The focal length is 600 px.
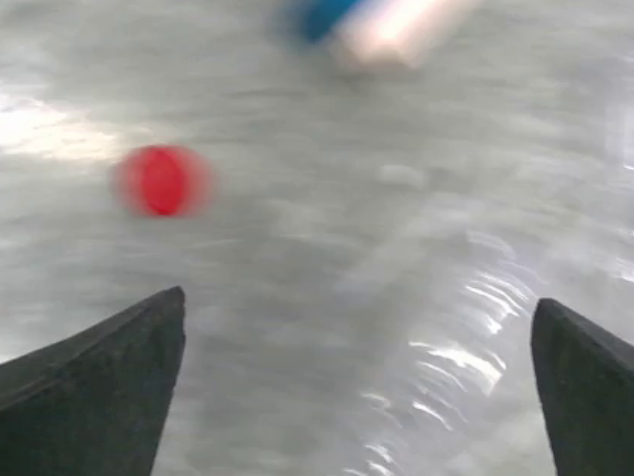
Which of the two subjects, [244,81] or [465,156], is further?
[465,156]

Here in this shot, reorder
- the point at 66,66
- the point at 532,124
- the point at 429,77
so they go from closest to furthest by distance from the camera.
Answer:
the point at 66,66
the point at 429,77
the point at 532,124

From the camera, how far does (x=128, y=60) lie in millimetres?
273

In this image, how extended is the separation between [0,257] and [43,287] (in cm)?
2.1

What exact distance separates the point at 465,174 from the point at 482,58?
0.066m

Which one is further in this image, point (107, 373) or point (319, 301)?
point (319, 301)

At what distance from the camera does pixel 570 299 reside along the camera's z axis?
1.179 ft

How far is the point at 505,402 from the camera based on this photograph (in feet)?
1.146

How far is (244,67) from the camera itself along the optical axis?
0.289 metres

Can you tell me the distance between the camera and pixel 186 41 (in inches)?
11.02

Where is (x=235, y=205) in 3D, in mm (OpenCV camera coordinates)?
(-38, -16, 292)

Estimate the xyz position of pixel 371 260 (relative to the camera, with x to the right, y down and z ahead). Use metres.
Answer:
(0.029, 0.012, 0.316)

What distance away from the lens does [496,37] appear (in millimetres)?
330

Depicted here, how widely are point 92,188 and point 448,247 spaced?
18.3cm

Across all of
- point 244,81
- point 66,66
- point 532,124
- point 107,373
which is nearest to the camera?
point 107,373

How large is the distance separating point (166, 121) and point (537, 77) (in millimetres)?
211

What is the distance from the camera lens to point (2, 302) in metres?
0.265

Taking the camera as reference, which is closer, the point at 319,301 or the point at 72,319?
the point at 72,319

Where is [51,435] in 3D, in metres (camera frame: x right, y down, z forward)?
(-0.040, 0.030, 0.095)

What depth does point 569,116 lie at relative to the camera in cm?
35.0

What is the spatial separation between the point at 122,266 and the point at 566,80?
10.62 inches

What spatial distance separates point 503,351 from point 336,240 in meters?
0.127

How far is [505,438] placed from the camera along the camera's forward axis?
1.153ft
